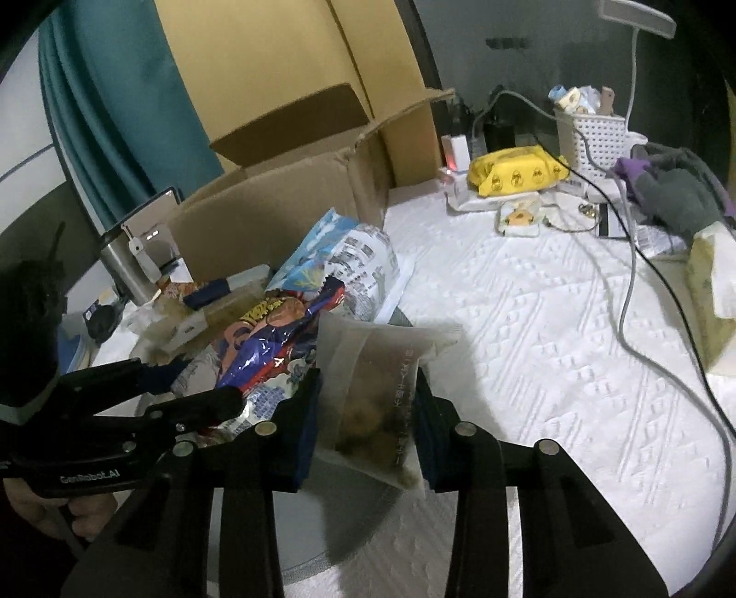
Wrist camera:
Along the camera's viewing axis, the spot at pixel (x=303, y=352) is 15 cm out.
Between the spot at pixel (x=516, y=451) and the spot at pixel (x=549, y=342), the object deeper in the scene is the spot at pixel (x=549, y=342).
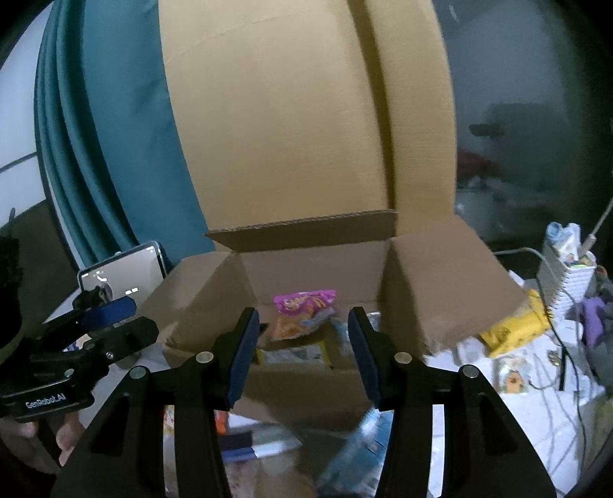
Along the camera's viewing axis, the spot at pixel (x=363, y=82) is 24 cm out.
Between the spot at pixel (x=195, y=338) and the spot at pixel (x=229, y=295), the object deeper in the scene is the spot at pixel (x=229, y=295).
